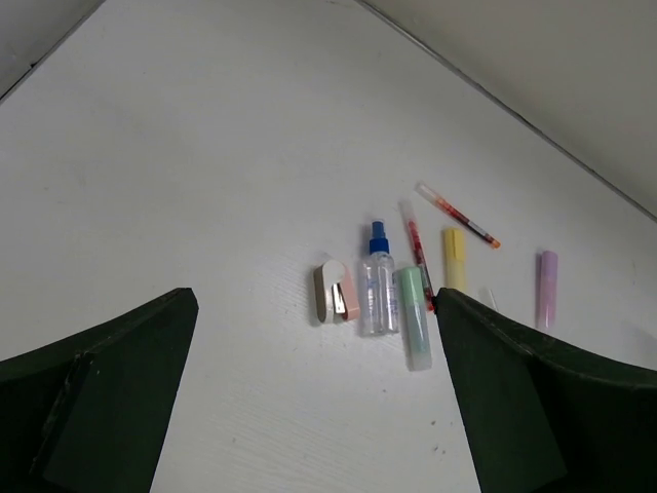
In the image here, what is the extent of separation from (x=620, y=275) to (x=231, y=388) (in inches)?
24.62

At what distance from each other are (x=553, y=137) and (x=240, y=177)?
0.544 meters

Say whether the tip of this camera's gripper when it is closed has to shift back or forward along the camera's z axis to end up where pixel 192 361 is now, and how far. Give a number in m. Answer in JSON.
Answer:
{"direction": "forward", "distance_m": 0.221}

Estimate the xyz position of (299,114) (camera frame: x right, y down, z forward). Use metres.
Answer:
(-0.039, -0.168, 0.488)

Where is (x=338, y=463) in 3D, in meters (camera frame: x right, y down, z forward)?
(0.007, 0.210, 0.396)

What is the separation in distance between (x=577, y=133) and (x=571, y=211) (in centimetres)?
13.8

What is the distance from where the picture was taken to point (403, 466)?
0.421m

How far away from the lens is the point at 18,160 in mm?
360

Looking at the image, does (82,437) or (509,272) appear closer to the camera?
(82,437)

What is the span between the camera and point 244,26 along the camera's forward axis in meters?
0.492

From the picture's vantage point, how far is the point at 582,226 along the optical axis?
637mm

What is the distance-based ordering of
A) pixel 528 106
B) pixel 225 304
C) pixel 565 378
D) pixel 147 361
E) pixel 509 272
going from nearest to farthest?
1. pixel 565 378
2. pixel 147 361
3. pixel 225 304
4. pixel 509 272
5. pixel 528 106

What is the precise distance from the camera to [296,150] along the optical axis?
472 millimetres

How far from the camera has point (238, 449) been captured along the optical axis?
0.366m

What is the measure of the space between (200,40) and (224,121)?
0.107 meters

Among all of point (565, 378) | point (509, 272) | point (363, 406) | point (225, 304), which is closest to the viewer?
point (565, 378)

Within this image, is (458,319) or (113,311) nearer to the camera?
(458,319)

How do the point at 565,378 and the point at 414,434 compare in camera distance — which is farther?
the point at 414,434

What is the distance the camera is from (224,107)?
1.483 ft

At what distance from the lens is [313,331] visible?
0.423 metres

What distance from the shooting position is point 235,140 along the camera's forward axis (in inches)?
17.57

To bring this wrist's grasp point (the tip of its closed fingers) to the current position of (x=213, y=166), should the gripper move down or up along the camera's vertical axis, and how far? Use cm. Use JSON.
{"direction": "up", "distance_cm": 10.7}

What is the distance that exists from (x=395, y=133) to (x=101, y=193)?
1.180 ft

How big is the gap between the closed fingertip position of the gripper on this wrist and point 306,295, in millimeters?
283

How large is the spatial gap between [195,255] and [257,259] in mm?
61

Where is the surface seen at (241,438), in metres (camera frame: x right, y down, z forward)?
(-0.083, 0.172, 0.369)

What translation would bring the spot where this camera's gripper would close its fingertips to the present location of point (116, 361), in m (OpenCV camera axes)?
(-0.045, 0.010, -0.054)
